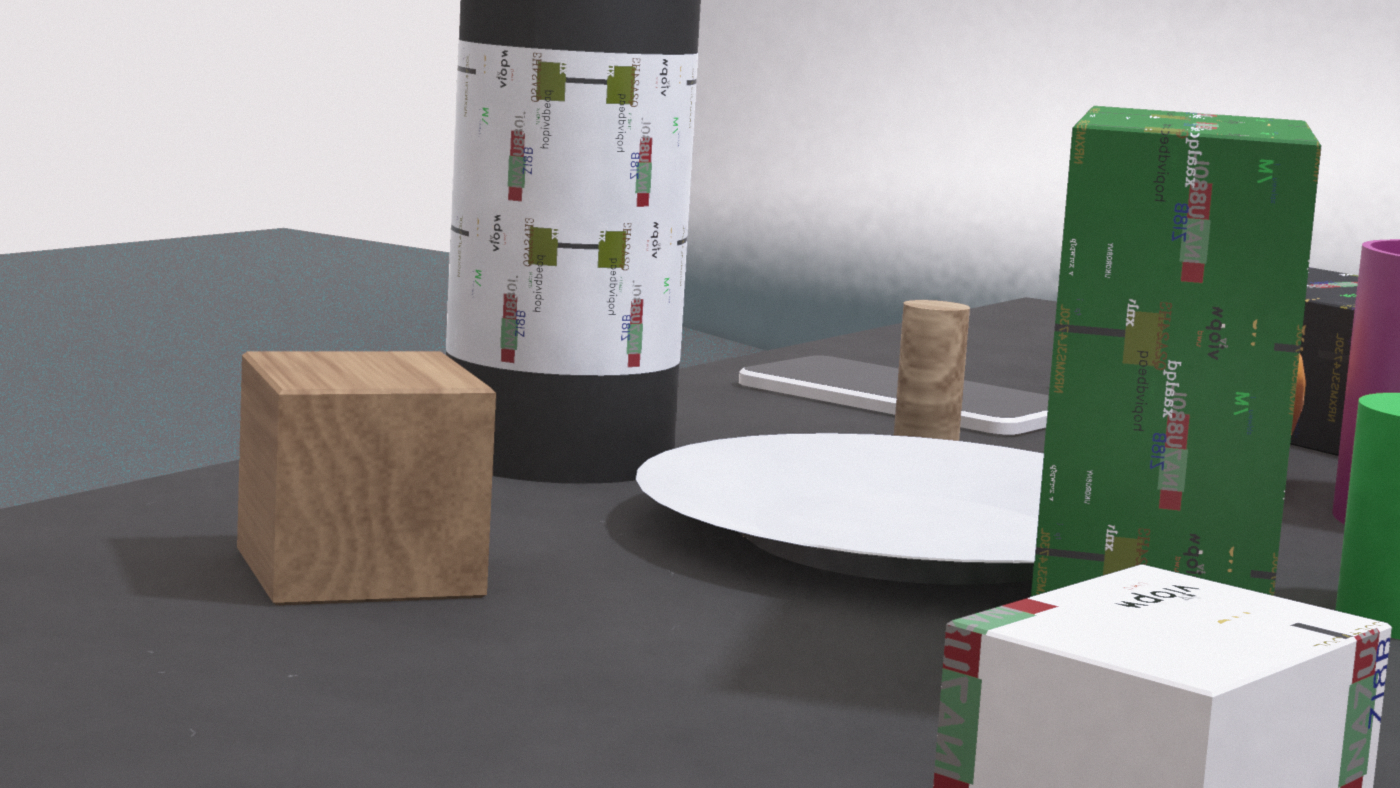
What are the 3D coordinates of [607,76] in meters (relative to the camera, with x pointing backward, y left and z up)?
(-0.845, 0.033, 0.112)

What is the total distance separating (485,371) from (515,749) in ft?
1.00

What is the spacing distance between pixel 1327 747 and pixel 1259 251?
140 millimetres

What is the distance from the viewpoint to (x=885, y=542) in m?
0.79

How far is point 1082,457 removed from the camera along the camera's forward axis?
62.1 cm

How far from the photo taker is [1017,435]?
1008 millimetres

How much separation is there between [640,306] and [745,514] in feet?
0.32

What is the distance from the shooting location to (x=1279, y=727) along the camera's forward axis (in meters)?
0.50

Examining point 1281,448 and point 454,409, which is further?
point 454,409

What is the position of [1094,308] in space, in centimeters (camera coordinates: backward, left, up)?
(-61.4, -10.1, 2.2)

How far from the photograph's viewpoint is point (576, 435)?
0.87 meters

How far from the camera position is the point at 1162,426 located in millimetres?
616

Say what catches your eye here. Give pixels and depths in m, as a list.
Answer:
- plate (864, 502): 0.851 m
- block (364, 476): 0.693 m

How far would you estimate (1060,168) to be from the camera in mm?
4559

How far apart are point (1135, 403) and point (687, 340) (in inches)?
190.08

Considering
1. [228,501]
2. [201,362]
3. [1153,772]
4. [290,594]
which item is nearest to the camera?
[1153,772]

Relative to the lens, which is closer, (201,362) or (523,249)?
(523,249)

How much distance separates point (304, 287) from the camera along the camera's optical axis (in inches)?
231.83
